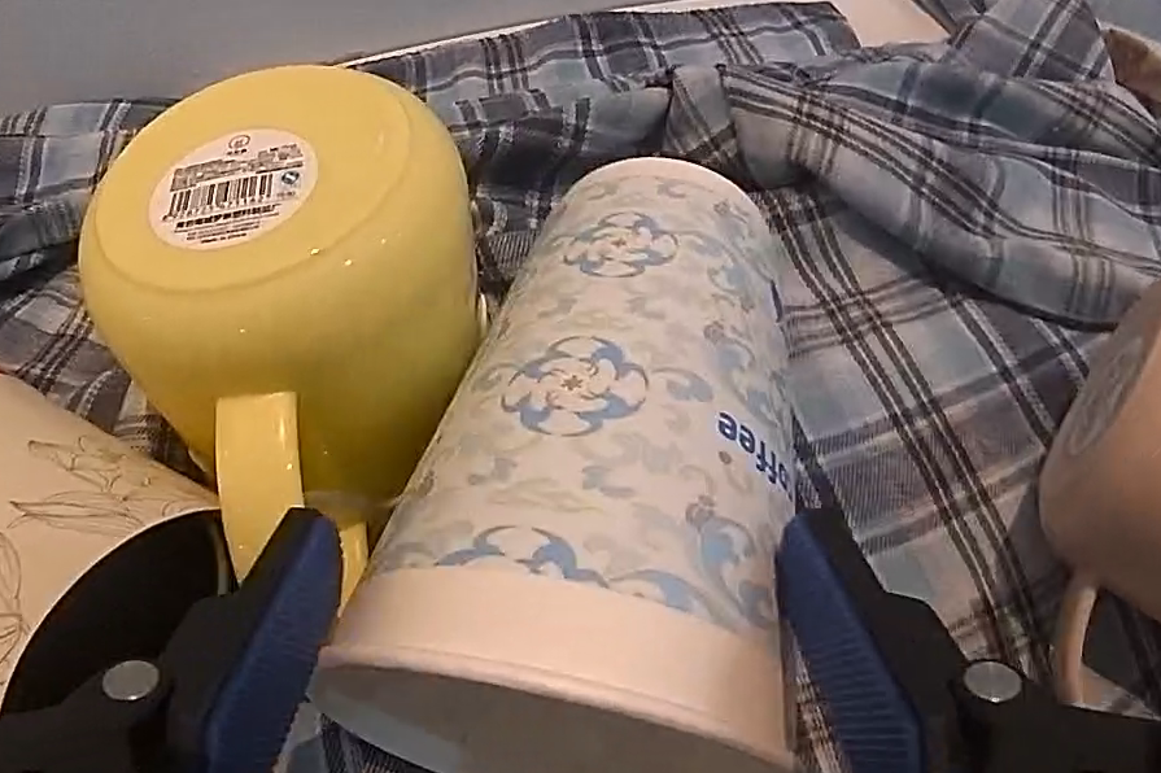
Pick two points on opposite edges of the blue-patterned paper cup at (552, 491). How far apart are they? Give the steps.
Physical span ≈ 6.5 cm
Endpoints: (404, 496), (792, 485)
Apparent span = √((792 - 404)² + (496 - 485)²) = 388 px
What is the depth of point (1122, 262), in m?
0.221
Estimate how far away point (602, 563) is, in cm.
10.2
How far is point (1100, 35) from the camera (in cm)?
28.3
